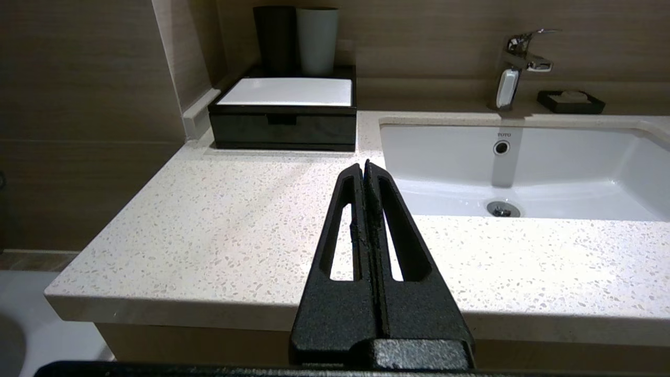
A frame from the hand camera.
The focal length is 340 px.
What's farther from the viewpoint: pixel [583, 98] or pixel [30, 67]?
Pixel [583, 98]
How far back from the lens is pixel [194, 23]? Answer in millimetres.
Roughly 566 mm
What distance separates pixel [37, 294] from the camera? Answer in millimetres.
Roughly 595 mm
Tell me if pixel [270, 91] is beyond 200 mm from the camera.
Yep
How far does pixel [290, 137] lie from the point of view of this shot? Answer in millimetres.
Roughly 511 mm
